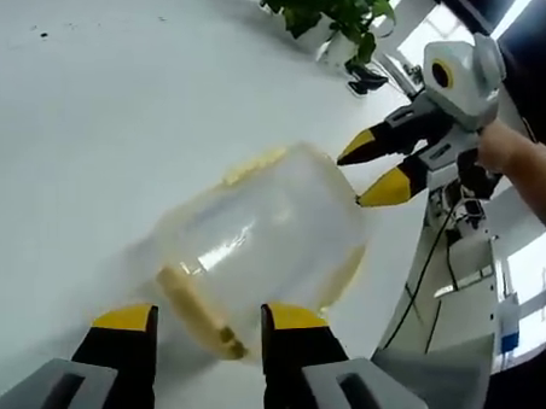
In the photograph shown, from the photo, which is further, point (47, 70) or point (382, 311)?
point (382, 311)

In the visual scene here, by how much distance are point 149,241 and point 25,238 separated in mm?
101

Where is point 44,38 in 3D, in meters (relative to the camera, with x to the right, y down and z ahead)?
(-0.289, -0.220, 0.177)

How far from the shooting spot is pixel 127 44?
25.6cm

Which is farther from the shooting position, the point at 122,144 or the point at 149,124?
the point at 149,124

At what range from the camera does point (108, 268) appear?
0.154 meters

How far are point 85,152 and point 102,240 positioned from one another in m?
0.082

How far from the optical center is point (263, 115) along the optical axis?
342 millimetres

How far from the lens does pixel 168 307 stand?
0.169 metres

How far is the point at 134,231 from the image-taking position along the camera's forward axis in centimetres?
17.8

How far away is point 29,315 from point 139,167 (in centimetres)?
15.8

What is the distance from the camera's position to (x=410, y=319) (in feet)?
5.897

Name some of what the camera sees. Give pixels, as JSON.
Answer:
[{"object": "container", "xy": [260, 244]}, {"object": "yellow latch", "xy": [201, 315]}]

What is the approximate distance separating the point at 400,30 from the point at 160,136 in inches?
231.70

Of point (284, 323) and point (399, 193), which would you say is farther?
point (399, 193)

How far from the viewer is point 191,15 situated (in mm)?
383

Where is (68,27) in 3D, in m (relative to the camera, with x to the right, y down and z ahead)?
(-0.276, -0.253, 0.206)

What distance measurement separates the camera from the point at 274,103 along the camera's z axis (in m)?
0.373
